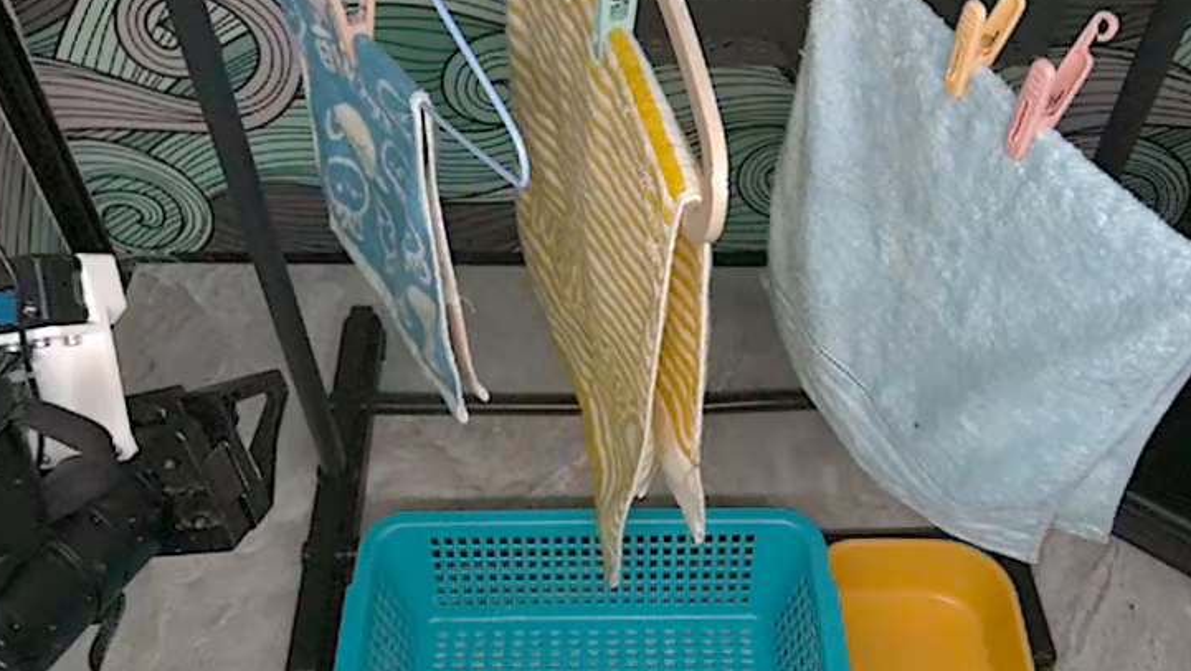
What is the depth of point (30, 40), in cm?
108.1
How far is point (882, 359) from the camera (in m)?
0.760
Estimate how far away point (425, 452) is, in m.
1.090
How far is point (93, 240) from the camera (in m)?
1.240
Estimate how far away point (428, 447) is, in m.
1.090
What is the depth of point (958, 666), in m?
0.947
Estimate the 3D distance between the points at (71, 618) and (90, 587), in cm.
1.4
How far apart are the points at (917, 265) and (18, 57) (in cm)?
82.8
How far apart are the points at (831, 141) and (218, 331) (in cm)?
70.5
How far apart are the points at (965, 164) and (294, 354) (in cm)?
50.2
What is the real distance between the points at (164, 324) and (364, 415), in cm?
25.9
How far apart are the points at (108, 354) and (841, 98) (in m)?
0.426
